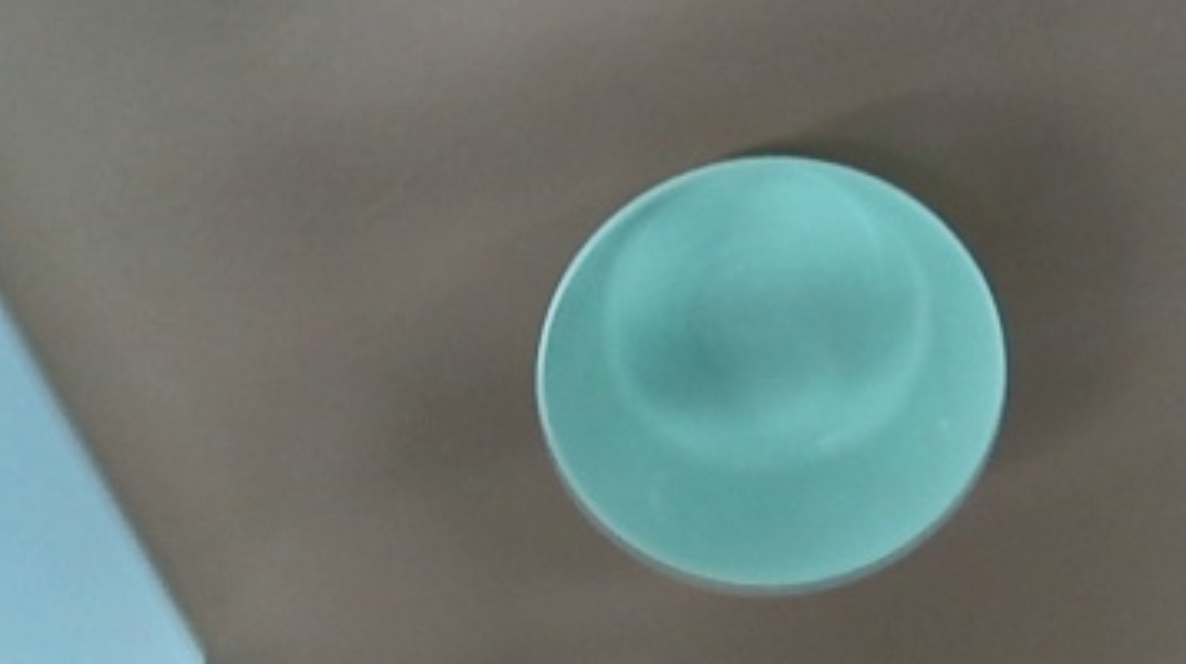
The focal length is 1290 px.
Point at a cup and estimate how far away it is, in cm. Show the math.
Position in the image: (772, 346)
Edge pixels: (539, 373), (1004, 373)
Size in pixels = 1004 − 539 = 465 px
True size ≈ 12.4 cm
Distance from the camera = focal length × true size / size in pixels = 1290 × 12.4 / 465 = 34.4 cm
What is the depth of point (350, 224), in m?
0.356
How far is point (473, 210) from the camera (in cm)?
35.6
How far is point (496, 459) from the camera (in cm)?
38.5
